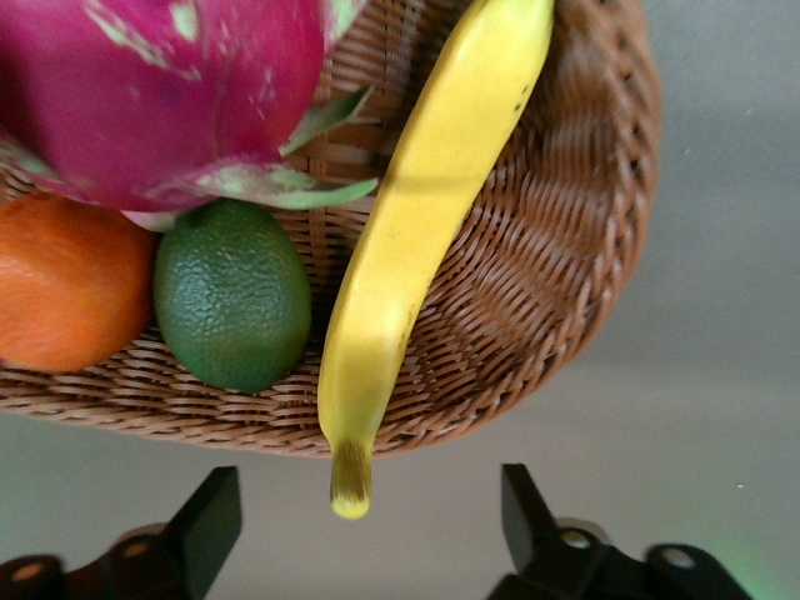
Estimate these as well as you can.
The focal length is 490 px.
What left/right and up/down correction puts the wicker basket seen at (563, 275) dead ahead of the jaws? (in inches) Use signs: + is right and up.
3.0, 2.6
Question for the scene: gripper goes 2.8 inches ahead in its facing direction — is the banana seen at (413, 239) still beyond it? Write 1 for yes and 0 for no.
0
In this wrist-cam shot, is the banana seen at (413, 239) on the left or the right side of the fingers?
right
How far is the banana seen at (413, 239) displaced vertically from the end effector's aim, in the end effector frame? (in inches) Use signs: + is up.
3.2
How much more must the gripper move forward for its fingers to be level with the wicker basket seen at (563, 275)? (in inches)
1.5
